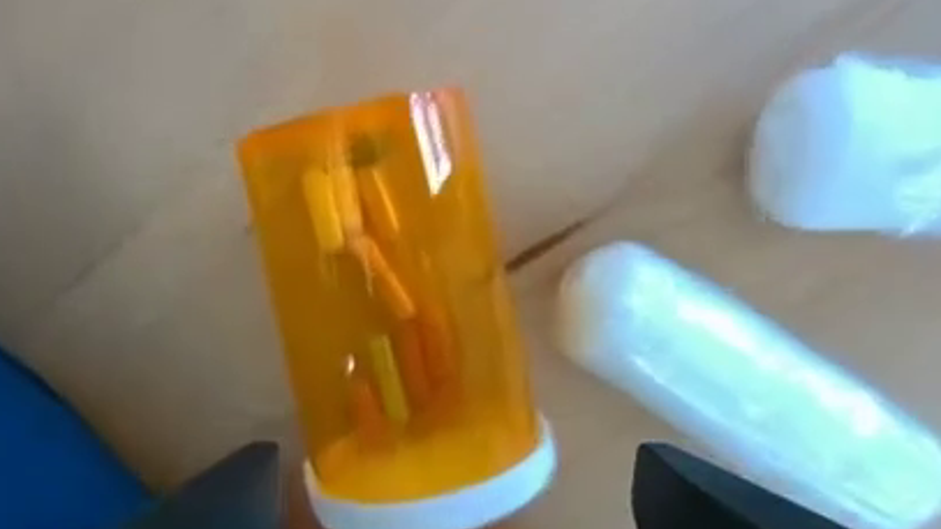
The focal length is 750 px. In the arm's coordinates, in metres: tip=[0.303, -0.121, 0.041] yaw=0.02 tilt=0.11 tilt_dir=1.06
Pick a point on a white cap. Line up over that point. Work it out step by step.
White cap: at (387, 523)
Spot straight below the gripper: (423, 443)
Error right in the picture ~ -0.006 m
Error up in the picture ~ -0.013 m
Picture right, in the arm's axes = (cos(yaw), sin(yaw)) = (cos(0.02), sin(0.02)) = (1.000, 0.020)
Picture up, in the arm's axes = (-sin(yaw), cos(yaw)) = (-0.020, 1.000)
Move = error right * picture right + error up * picture up = -0.006 * (1.000, 0.020) + (-0.013) * (-0.020, 1.000) = (-0.006, -0.013) m
New position = tip + move = (0.303, -0.121) + (-0.006, -0.013) = (0.297, -0.134) m
Distance to move = sqrt((-0.006)**2 + (-0.013)**2) = 0.014 m
Lined up already (within 0.02 m)? 0.014 < 0.02, so yes
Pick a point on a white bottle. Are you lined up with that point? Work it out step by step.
White bottle: at (905, 148)
Spot straight below the gripper: (423, 443)
Error right in the picture ~ 0.080 m
Error up in the picture ~ 0.046 m
Picture right, in the arm's axes = (cos(yaw), sin(yaw)) = (cos(0.02), sin(0.02)) = (1.000, 0.020)
Picture up, in the arm's axes = (-sin(yaw), cos(yaw)) = (-0.020, 1.000)
Move = error right * picture right + error up * picture up = 0.080 * (1.000, 0.020) + 0.046 * (-0.020, 1.000) = (0.079, 0.048) m
New position = tip + move = (0.303, -0.121) + (0.079, 0.048) = (0.382, -0.073) m
Distance to move = sqrt(0.079**2 + 0.048**2) = 0.092 m
Lined up (within 0.02 m)? 0.092 >= 0.02, so no
